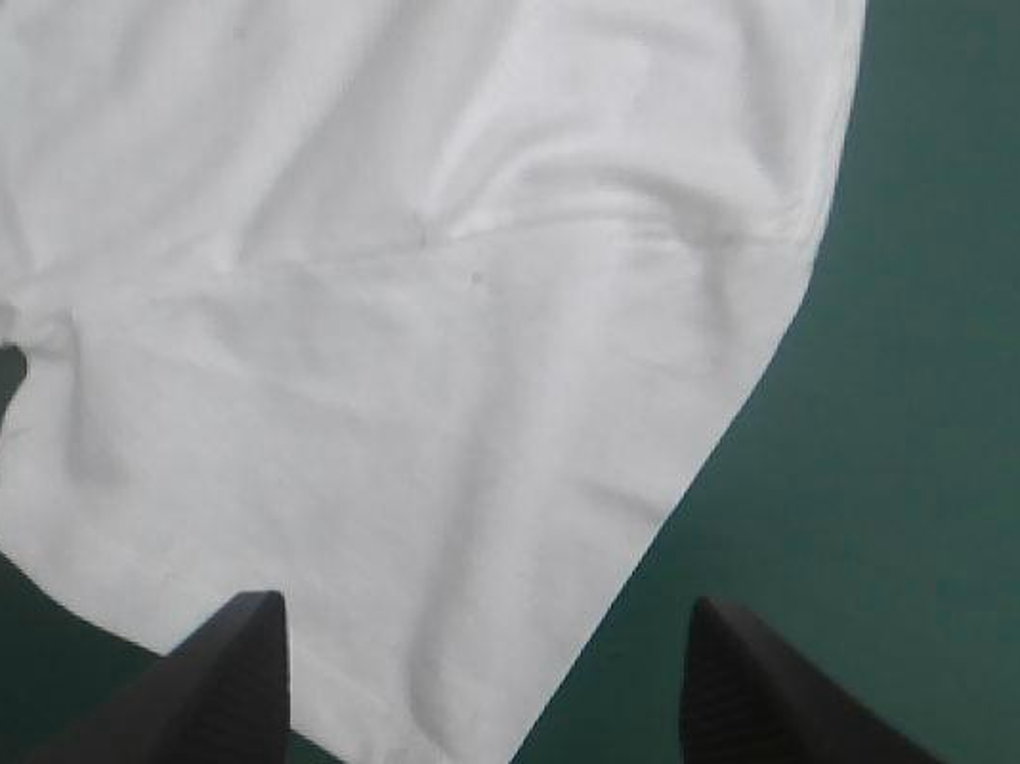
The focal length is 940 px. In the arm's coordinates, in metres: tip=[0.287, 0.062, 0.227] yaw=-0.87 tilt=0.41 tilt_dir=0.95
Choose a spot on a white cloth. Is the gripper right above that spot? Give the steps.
White cloth: at (394, 297)
Going straight down, the gripper lands at: (531, 547)
Offset right in the picture ≈ -0.042 m
Offset up in the picture ≈ 0.072 m
Picture right, in the arm's axes = (cos(yaw), sin(yaw)) = (cos(-0.87), sin(-0.87)) = (0.645, -0.764)
Picture up, in the arm's axes = (-sin(yaw), cos(yaw)) = (0.764, 0.645)
Move = offset right * picture right + offset up * picture up = -0.042 * (0.645, -0.764) + 0.072 * (0.764, 0.645) = (0.028, 0.079) m
New position = tip + move = (0.287, 0.062) + (0.028, 0.079) = (0.315, 0.141) m
Length of the move = sqrt(0.028^2 + 0.079^2) = 0.084 m
Lined up (within 0.02 m)? 0.084 >= 0.02, so no
